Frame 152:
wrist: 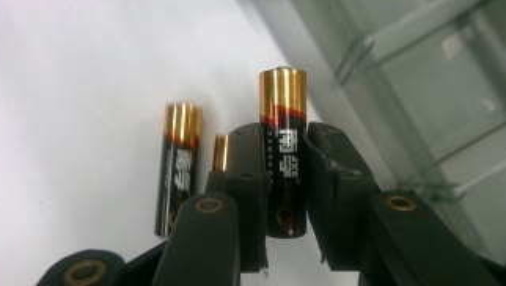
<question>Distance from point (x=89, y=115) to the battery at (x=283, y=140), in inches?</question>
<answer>Approximately 3.6 in.</answer>
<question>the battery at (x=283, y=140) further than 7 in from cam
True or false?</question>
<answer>False.</answer>
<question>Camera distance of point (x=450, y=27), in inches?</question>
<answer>Approximately 5.4 in.</answer>
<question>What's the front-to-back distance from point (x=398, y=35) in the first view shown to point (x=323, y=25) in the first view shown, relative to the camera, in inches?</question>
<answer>Approximately 0.8 in.</answer>
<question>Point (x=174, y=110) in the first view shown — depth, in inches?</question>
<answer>Approximately 5.0 in.</answer>
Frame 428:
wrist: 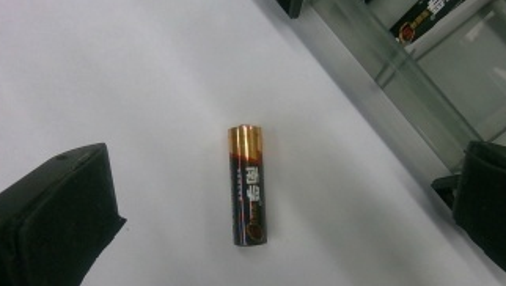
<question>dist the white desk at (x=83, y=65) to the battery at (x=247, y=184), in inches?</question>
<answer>Approximately 4.0 in.</answer>
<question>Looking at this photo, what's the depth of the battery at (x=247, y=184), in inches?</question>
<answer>Approximately 5.5 in.</answer>
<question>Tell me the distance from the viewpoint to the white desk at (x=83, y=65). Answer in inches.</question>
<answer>Approximately 6.6 in.</answer>
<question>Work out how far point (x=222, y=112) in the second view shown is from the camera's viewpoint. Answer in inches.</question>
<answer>Approximately 6.2 in.</answer>
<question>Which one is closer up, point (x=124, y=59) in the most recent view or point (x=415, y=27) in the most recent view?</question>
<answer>Point (x=415, y=27) in the most recent view.</answer>
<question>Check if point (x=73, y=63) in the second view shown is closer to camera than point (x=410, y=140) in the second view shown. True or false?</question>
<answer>False.</answer>
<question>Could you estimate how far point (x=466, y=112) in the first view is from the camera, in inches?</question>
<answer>Approximately 5.3 in.</answer>
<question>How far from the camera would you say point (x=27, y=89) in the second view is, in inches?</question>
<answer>Approximately 6.7 in.</answer>
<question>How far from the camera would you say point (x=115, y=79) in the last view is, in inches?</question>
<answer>Approximately 6.5 in.</answer>
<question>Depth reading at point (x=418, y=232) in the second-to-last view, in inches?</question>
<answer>Approximately 2.4 in.</answer>
